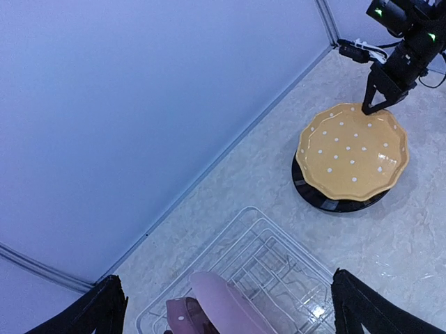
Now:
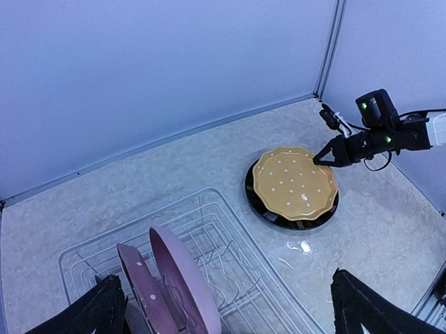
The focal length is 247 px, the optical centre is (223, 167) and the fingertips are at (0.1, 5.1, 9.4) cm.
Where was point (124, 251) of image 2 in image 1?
[169, 307]
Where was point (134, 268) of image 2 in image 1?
[175, 324]
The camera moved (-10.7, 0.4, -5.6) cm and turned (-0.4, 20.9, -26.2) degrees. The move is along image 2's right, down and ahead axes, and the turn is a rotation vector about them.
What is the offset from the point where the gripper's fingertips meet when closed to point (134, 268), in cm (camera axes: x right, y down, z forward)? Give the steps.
Match in image 1: (175, 324)
Lens distortion: too large to triangulate
Depth by eye ~ 24.9 cm
Right of the camera ~ -10.1 cm
Down from the camera ~ 11.4 cm
Offset = (right, down, depth) - fingertips = (-10.1, 11.4, 24.9) - (0.1, 5.1, 9.4) = (-10.2, 6.3, 15.5) cm
Between the fingers? no
